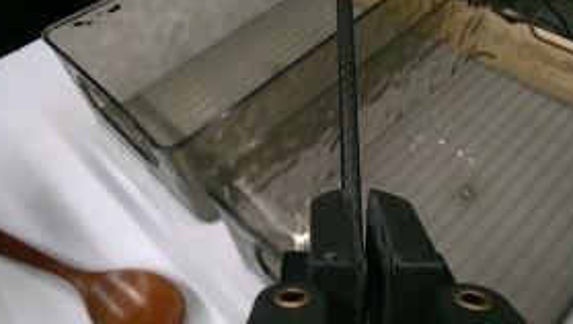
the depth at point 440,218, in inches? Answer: 10.5 inches
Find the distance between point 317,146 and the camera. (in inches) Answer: 10.6 inches
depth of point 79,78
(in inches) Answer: 11.6 inches
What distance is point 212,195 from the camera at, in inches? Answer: 8.1 inches
